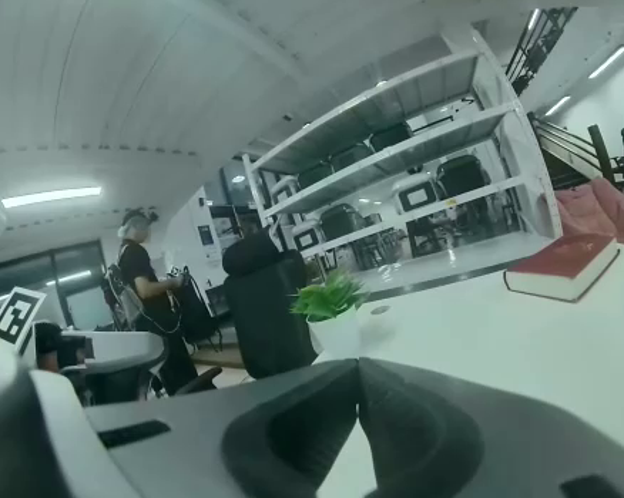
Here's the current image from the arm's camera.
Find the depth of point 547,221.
Relative to the camera, point 547,221 sits at a depth of 0.936 m.
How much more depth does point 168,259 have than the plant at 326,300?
Compared with the plant at 326,300, point 168,259 is farther from the lens by 3.690 m.
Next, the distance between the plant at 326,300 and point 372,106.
The plant at 326,300 and point 372,106 sit about 1.500 m from each other.
